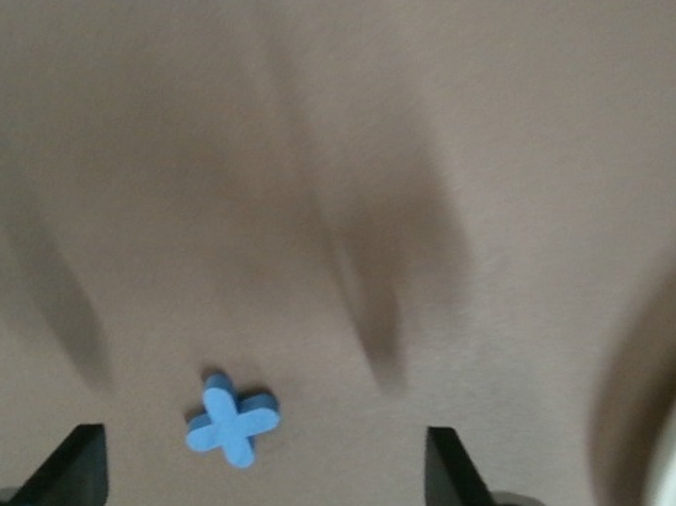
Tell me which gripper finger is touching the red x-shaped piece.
Neither; the x-shaped piece is blue.

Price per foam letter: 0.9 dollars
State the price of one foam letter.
0.9 dollars

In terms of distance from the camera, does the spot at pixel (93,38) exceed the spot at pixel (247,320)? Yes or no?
no

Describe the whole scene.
A small x-shaped piece lies on a plain beige surface, with soft shadows falling across it. Two dark gripper fingertips show at the bottom edge. Part of a pale, rounded object is visible at the lower right.

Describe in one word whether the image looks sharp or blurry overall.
Blurry

